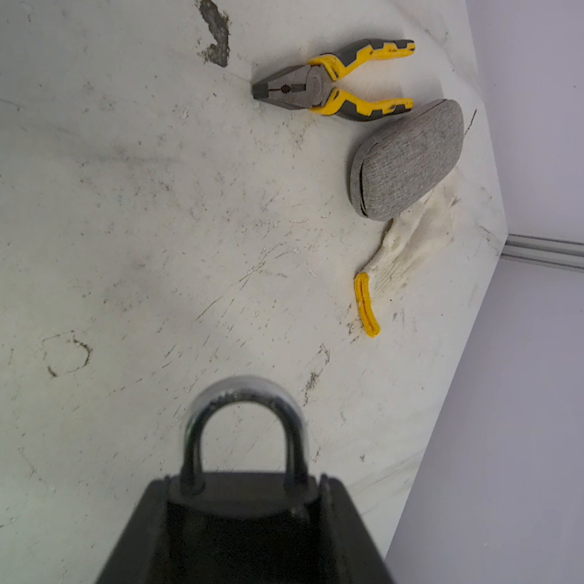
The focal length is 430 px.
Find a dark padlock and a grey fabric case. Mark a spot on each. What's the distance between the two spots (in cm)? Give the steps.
Dark padlock: pixel (243, 519), depth ≈ 8.2 cm
Grey fabric case: pixel (404, 160), depth ≈ 32.6 cm
Offset in the image plane ≈ 16.9 cm
Depth offset = 32.6 - 8.2 = 24.4 cm
Total distance = √(offset in the image plane² + depth offset²) = √(16.9² + 24.4²) = 29.7 cm
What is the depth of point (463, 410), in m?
0.66
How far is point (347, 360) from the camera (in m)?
0.39
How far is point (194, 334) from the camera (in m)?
0.26
